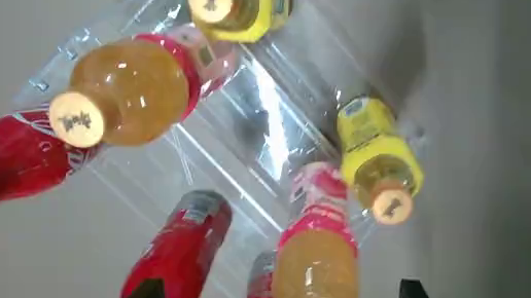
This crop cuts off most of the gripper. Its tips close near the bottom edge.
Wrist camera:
Question: left or right of the gripper, the colas at <182, 255>?
1) right
2) left
Answer: 2

Question: Please estimate how far the colas at <182, 255> lies ahead of the gripper tips along its pointing axis.
1) 6.1 centimetres
2) 2.9 centimetres
3) 12.8 centimetres
4) 1.4 centimetres
Answer: 3

